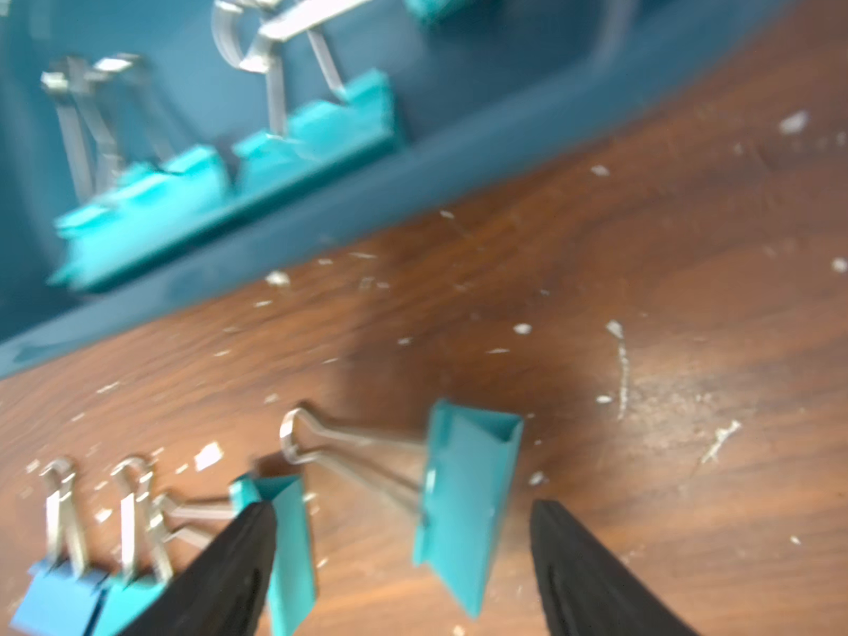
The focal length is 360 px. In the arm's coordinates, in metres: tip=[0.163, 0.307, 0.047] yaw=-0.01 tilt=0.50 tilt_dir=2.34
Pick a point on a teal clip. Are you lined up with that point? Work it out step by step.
Teal clip: at (468, 506)
Spot straight below the gripper: (423, 475)
Offset right in the image ≈ 0.016 m
Offset up in the image ≈ -0.001 m
Image right, in the arm's axes = (cos(yaw), sin(yaw)) = (cos(-0.01), sin(-0.01)) = (1.000, -0.010)
Image up, in the arm's axes = (-sin(yaw), cos(yaw)) = (0.010, 1.000)
Move = offset right × image right + offset up × image up = 0.016 × (1.000, -0.010) + (-0.001) × (0.010, 1.000) = (0.016, -0.001) m
Target = tip + move = (0.163, 0.307) + (0.016, -0.001) = (0.179, 0.306) m
Length of the move = √(0.016² + (-0.001)²) = 0.016 m
Lined up (within 0.02 m)? 0.016 < 0.02, so yes
